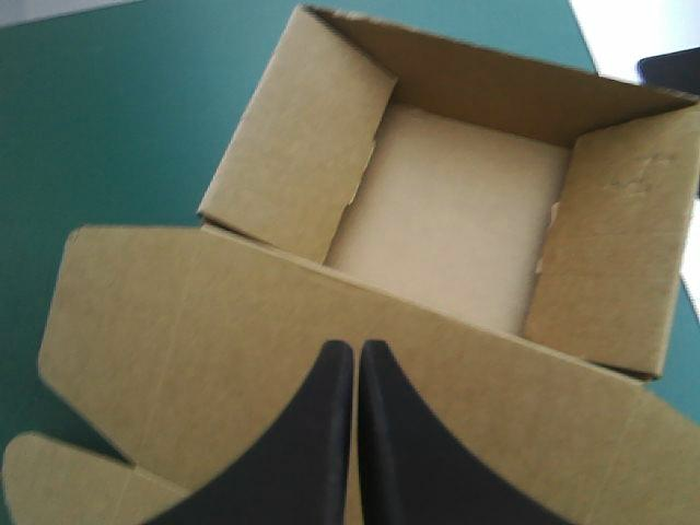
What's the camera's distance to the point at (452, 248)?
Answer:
It's roughly 42.6cm from the lens.
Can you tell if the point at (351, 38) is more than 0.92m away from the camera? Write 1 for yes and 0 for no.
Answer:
0
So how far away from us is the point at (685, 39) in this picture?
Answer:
I'd estimate 47.5cm.
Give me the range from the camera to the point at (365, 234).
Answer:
That's 43.8cm.
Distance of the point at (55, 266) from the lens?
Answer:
46.4cm, roughly.
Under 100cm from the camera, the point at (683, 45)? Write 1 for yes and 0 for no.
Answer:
1
